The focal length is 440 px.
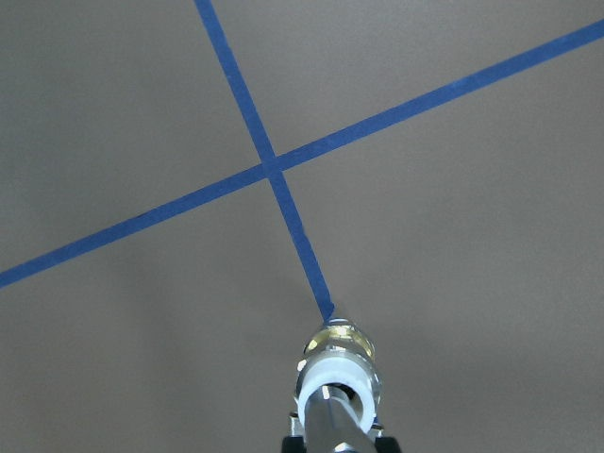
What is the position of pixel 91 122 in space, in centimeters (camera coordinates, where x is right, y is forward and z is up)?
(-14.4, 29.6, 7.0)

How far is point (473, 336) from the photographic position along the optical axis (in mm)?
270

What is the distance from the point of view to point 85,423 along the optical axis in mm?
302

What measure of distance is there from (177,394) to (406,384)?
15.1 centimetres

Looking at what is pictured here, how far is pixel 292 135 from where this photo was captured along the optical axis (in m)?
0.280

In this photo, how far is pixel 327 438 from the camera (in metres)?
0.144

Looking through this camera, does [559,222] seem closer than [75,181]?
Yes

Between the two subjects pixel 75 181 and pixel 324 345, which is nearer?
pixel 324 345

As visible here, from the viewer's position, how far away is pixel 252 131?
11.12 inches

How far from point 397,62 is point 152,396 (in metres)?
0.272

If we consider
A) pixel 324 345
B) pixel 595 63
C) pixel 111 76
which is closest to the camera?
pixel 324 345

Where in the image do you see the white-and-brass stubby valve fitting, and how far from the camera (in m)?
[339, 362], 0.203 m

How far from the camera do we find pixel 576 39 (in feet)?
0.848

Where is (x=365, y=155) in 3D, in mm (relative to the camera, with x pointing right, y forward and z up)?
(40, 275, 44)

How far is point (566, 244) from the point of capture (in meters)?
0.262

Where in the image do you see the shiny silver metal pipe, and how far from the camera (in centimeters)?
[330,429], 15.0 centimeters

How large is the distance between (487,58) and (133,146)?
9.18 inches

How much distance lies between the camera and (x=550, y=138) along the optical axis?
0.858ft

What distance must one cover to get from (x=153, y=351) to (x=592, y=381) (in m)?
0.279
